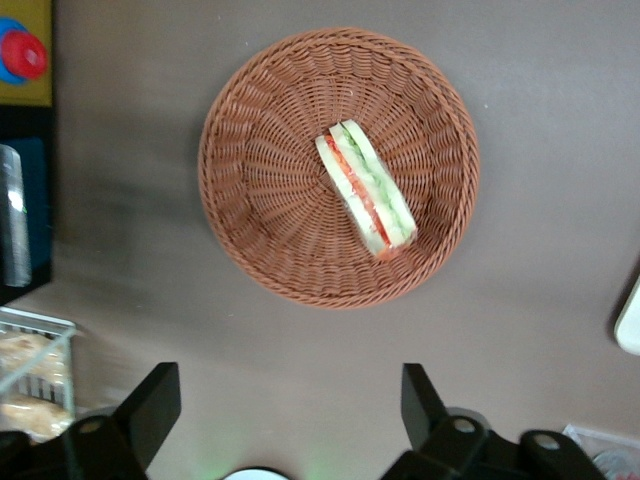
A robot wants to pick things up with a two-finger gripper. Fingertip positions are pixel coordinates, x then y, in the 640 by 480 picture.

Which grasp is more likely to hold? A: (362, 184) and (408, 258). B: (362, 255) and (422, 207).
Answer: B

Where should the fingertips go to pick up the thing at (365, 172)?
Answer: [[338, 211], [406, 176]]

